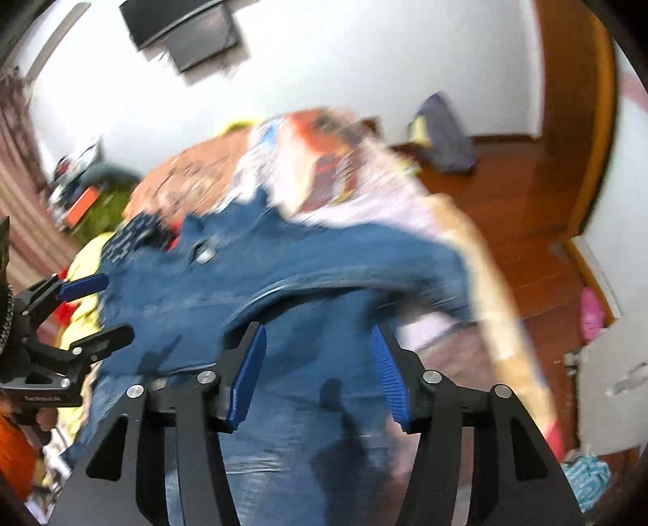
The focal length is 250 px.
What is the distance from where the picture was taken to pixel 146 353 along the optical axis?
0.862ft

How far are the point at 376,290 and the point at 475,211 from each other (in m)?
1.09

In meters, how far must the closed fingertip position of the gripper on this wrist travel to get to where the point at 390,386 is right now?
0.06

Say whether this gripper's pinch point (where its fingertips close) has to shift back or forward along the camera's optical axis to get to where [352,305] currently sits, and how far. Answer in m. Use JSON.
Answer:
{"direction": "forward", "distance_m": 0.054}

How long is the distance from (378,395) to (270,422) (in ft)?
0.29

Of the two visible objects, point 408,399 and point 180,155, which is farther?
point 180,155

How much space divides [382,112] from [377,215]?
4.190 ft

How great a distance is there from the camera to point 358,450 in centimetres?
14.4

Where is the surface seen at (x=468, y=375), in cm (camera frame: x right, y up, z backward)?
(12.8, -9.1, -16.7)

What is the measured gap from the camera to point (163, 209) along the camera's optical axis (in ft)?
1.98

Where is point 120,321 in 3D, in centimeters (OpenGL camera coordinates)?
(-33.7, -9.3, -32.6)

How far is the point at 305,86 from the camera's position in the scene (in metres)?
1.12

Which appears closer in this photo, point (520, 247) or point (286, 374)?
point (286, 374)

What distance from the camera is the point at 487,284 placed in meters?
0.24

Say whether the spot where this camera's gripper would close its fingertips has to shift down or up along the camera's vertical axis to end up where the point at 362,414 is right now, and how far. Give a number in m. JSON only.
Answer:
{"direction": "down", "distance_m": 0.076}

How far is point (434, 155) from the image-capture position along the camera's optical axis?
3.866 feet

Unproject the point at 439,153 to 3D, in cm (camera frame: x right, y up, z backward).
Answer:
(67.8, 62.6, -114.9)

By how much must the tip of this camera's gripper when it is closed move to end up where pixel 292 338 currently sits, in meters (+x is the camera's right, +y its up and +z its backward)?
(-0.021, -0.022, -0.068)

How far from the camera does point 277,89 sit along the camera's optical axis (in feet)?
3.68

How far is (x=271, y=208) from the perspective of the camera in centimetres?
35.7

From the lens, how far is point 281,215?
0.36 m

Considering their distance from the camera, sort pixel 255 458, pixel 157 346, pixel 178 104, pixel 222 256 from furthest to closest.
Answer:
pixel 178 104 → pixel 222 256 → pixel 157 346 → pixel 255 458

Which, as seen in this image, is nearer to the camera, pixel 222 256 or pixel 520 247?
pixel 222 256

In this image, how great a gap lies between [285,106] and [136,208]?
1.03 meters

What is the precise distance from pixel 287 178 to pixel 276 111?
3.332 ft

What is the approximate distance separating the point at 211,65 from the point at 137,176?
3.191 ft

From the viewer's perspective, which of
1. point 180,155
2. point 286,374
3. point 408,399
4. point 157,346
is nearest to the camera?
point 408,399
